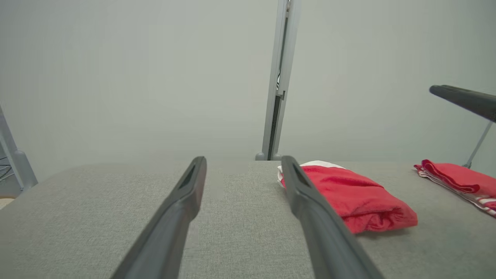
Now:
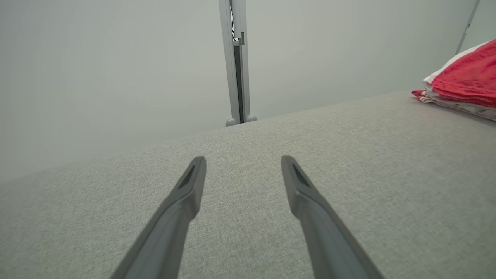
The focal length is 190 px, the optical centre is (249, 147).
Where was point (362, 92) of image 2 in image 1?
[383, 154]
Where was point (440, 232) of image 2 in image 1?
[375, 258]
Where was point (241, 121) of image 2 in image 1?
[268, 157]
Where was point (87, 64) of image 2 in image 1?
[168, 93]
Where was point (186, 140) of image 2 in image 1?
[228, 163]
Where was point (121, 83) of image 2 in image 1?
[187, 110]
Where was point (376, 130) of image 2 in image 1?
hidden
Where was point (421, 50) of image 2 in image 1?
[446, 127]
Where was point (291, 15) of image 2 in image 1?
[326, 84]
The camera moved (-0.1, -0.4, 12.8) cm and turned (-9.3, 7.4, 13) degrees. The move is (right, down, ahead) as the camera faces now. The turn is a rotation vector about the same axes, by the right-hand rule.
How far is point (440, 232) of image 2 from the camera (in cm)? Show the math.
Same point in image 1: (375, 258)
Lens distortion: too large to triangulate
Depth by eye ≈ 14.3 cm
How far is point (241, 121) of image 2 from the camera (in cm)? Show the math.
Same point in image 1: (268, 157)
Lens distortion: small
Corrected for the turn = (268, 157) rotated by (9.3, -7.4, -13) degrees = (242, 125)
Shift in y = 125 − 121 = 4 px, too small to triangulate
Depth by eye ≈ 72.5 cm
